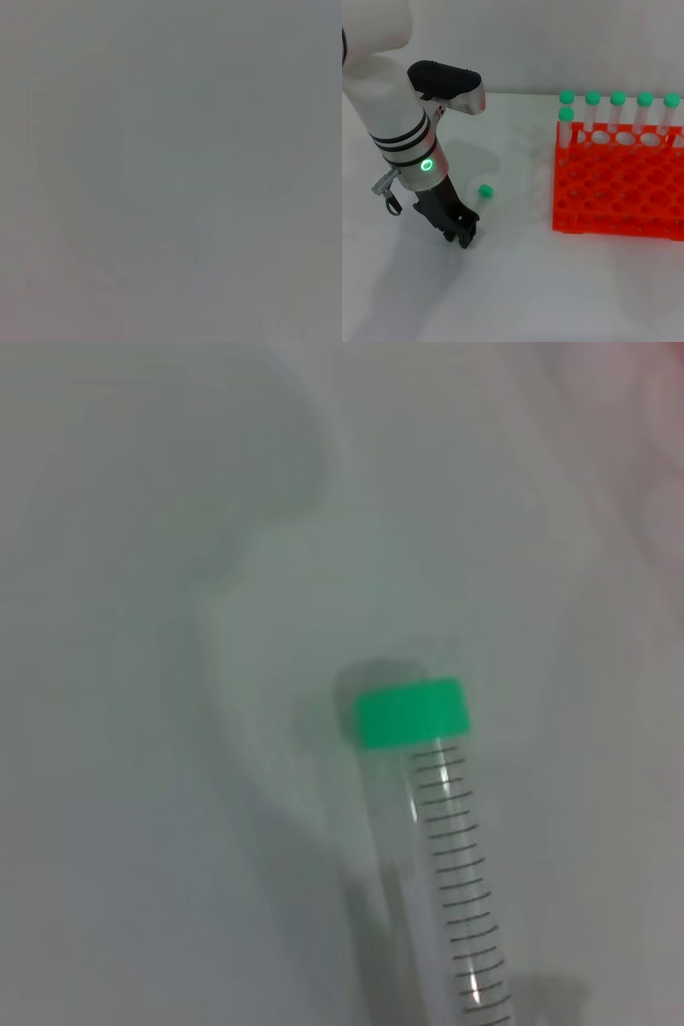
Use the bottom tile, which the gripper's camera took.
**Please estimate the real-world length of the cap at (408, 712), taking its longest visible dimension. (in cm) A rough figure will do. Say it as you would aloud.**
Two centimetres.

**How wide is the cap at (408, 712), for grasping purposes? (in cm) A rough figure will do. Say it as you would aloud.**
One centimetre.

